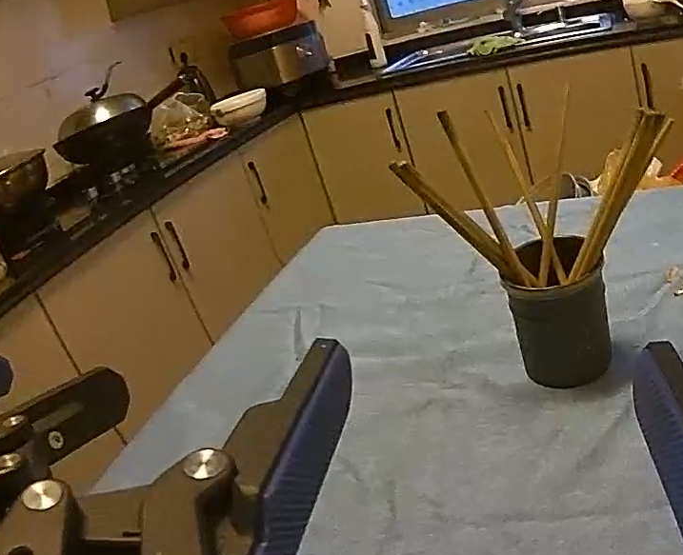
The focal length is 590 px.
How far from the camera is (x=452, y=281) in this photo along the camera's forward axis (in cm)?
64.0

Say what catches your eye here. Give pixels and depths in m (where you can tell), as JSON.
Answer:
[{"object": "cup", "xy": [560, 324], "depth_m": 0.404}, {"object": "chopsticks", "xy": [534, 210]}]

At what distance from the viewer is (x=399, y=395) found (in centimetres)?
49.8

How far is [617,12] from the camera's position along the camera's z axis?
1623 millimetres

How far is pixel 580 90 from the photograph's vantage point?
1461mm

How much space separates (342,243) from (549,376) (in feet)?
1.462

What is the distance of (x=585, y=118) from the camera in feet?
4.909

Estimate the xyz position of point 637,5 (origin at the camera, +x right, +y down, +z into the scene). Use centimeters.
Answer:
(79.2, -74.8, 133.3)

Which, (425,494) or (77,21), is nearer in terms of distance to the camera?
(425,494)

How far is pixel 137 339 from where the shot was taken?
51.08 inches

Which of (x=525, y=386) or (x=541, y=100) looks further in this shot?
(x=541, y=100)

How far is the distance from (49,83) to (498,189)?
1466 mm

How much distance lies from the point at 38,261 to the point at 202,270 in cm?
48.0

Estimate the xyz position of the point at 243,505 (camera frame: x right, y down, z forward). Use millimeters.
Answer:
(-16, 35, 84)

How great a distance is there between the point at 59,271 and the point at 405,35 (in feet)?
5.421

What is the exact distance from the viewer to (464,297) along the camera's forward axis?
23.65 inches

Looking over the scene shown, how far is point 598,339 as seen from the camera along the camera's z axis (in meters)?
0.414

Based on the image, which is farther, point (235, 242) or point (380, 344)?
point (235, 242)
